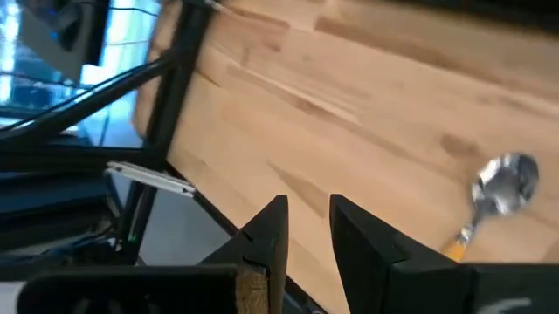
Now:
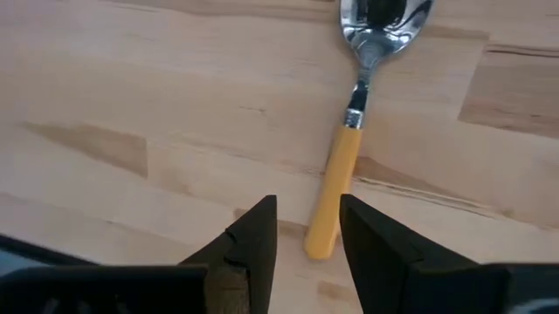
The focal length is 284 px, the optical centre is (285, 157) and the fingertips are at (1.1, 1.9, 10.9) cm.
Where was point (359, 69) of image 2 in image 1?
[475, 215]
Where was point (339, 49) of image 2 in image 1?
[466, 200]
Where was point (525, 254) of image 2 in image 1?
out of view
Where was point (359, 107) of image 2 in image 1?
[468, 235]
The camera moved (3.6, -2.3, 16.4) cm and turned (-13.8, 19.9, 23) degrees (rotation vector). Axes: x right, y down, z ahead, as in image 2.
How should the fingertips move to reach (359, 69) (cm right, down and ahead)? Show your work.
Same point in image 1: (475, 215)
Lens distortion: small
Without the rotation = (475, 215) rotated by (13.8, -19.9, -23) degrees = (351, 94)
Shift in y = 94 - 69 = 25 px
Pixels from centre = 94 - 157 = -63 px
Depth = (focal length * move down - pixels from centre * move ahead) / shift = (284 * (-2.3) - (-63) * 16.4) / 25 = (-653.2 - (-1033.2)) / 25 = 380 / 25 = 15.2 cm
Right of the camera = (x - centre x) * depth / focal length = (359 - 285) * 15.2 / 284 = 4.0 cm
Down from the camera = (y - centre y) * depth / focal length = (69 - 157) * 15.2 / 284 = -4.7 cm
From the fingertips = (right, down, depth) - fingertips = (4.0, -4.7, 15.2) - (1.1, 1.9, 10.9) = (2.9, -6.6, 4.3) cm
Between the fingers? no
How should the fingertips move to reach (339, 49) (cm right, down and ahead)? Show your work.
Same point in image 1: (466, 200)
Lens distortion: small
Without the rotation = (466, 200) rotated by (13.8, -19.9, -23) degrees = (342, 84)
Shift in y = 84 - 49 = 35 px
Pixels from centre = 84 - 157 = -73 px
Depth = (focal length * move down - pixels from centre * move ahead) / shift = (284 * (-2.3) - (-73) * 16.4) / 35 = (-653.2 - (-1197.2)) / 35 = 544 / 35 = 15.5 cm
Right of the camera = (x - centre x) * depth / focal length = (339 - 285) * 15.5 / 284 = 2.9 cm
Down from the camera = (y - centre y) * depth / focal length = (49 - 157) * 15.5 / 284 = -5.9 cm
From the fingertips = (right, down, depth) - fingertips = (2.9, -5.9, 15.5) - (1.1, 1.9, 10.9) = (1.8, -7.8, 4.6) cm
Between the fingers? no
